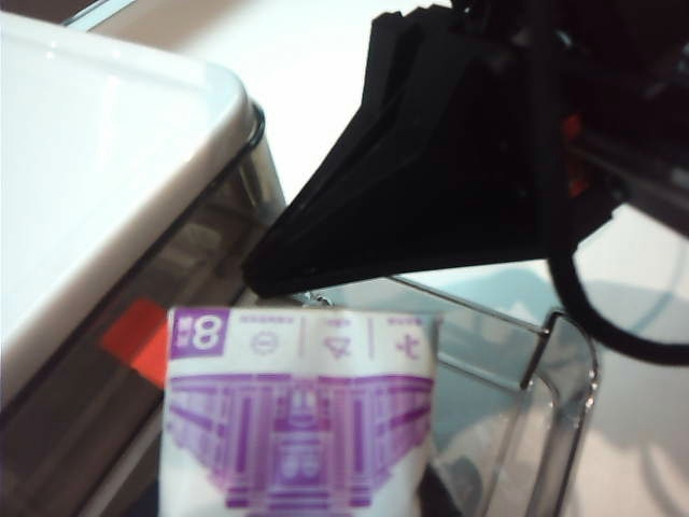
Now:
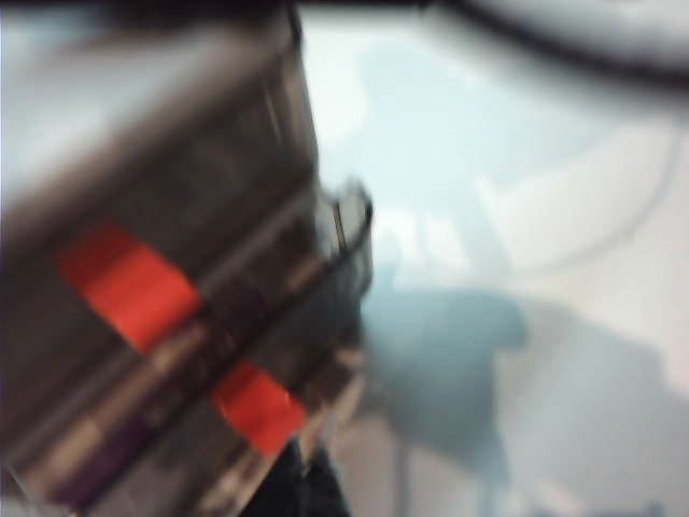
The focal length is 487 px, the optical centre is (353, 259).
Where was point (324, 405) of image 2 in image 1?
hidden
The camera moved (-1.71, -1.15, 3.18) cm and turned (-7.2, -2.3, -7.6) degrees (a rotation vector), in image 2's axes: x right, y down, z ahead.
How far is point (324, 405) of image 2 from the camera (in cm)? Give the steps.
Match in image 1: hidden, so can't triangulate
Depth ≈ 20.6 cm
